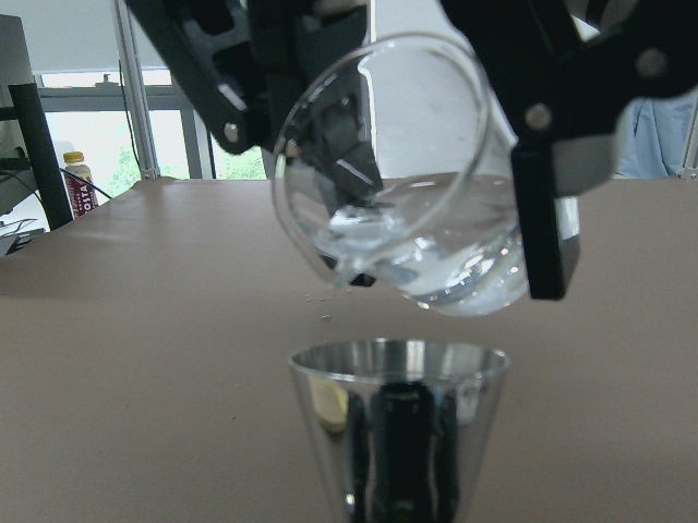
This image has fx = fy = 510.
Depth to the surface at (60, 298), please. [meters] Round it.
0.62 m
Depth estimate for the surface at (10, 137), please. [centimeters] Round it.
86 cm
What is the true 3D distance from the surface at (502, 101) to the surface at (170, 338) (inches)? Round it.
19 in
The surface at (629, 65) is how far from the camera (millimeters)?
103 mm
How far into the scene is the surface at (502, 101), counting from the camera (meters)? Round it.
0.12 m
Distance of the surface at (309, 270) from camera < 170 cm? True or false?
true
